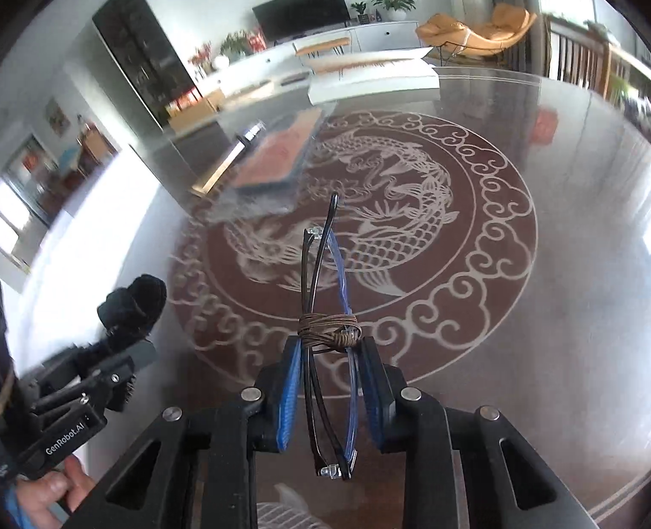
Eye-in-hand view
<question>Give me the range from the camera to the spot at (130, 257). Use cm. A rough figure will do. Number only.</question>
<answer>36</answer>
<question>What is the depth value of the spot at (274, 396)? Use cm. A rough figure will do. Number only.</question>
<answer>8</answer>
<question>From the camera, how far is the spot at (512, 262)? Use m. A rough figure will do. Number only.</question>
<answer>0.19</answer>
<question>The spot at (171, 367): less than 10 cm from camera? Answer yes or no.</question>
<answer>No.</answer>
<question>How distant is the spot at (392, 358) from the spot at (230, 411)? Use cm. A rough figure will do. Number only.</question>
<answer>14</answer>
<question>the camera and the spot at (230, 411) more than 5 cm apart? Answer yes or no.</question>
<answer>Yes.</answer>
